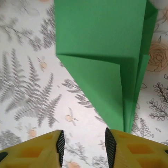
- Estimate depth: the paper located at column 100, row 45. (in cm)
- 13.9 cm
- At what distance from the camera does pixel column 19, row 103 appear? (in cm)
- 20.0 cm
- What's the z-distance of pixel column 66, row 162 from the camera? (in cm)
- 17.7 cm
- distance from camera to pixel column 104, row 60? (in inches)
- 5.5 in
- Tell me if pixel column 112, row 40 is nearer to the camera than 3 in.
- no
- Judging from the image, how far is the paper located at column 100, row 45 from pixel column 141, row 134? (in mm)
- 99 mm
